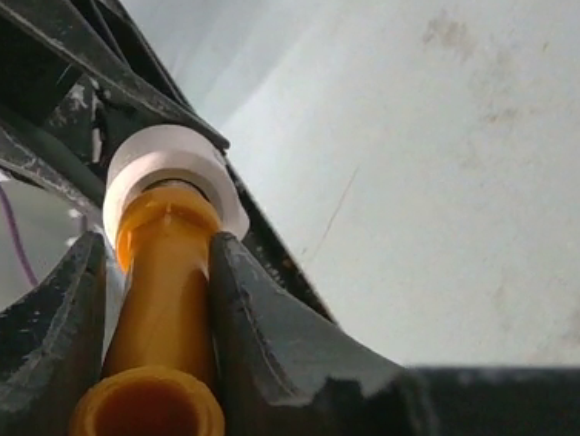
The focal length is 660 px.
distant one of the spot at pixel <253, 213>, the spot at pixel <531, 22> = spot at pixel <253, 213>
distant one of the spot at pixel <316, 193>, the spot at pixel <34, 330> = spot at pixel <316, 193>
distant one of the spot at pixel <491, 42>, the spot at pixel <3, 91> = spot at pixel <491, 42>
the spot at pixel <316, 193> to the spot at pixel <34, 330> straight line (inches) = 14.2
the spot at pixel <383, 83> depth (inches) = 16.7
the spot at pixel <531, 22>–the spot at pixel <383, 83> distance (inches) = 3.5
